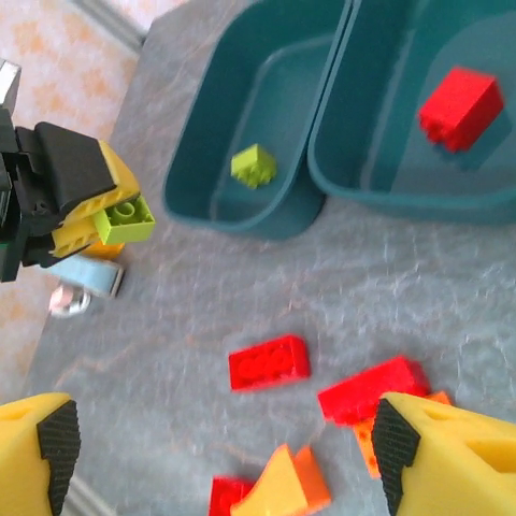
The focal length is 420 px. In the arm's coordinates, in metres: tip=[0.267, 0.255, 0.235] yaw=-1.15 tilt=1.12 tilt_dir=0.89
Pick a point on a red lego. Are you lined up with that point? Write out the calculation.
Red lego: at (467, 102)
Going straight down, the gripper lands at: (485, 446)
Gap right in the image ≈ 0.051 m, after correcting for the viewing angle (in raw pixels, the point is left of the landing spot)
Gap up in the image ≈ 0.201 m
Image right, in the arm's axes = (cos(yaw), sin(yaw)) = (cos(-1.15), sin(-1.15)) = (0.408, -0.913)
Image up, in the arm's axes = (-sin(yaw), cos(yaw)) = (0.913, 0.408)
Move = gap right × image right + gap up × image up = 0.051 × (0.408, -0.913) + 0.201 × (0.913, 0.408) = (0.204, 0.035) m
Target = tip + move = (0.267, 0.255) + (0.204, 0.035) = (0.471, 0.290) m
Length of the move = √(0.204² + 0.035²) = 0.207 m
Lined up (within 0.02 m)? 0.207 ≥ 0.02, so no
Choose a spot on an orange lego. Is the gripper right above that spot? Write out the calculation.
Orange lego: at (291, 488)
Going straight down, the gripper lands at: (485, 446)
Gap right in the image ≈ -0.112 m
Gap up in the image ≈ -0.022 m
Image right, in the arm's axes = (cos(yaw), sin(yaw)) = (cos(-1.15), sin(-1.15)) = (0.408, -0.913)
Image up, in the arm's axes = (-sin(yaw), cos(yaw)) = (0.913, 0.408)
Move = gap right × image right + gap up × image up = -0.112 × (0.408, -0.913) + (-0.022) × (0.913, 0.408) = (-0.066, 0.093) m
Target = tip + move = (0.267, 0.255) + (-0.066, 0.093) = (0.201, 0.348) m
Length of the move = √((-0.066)² + 0.093²) = 0.114 m
Lined up (within 0.02 m)? 0.114 ≥ 0.02, so no
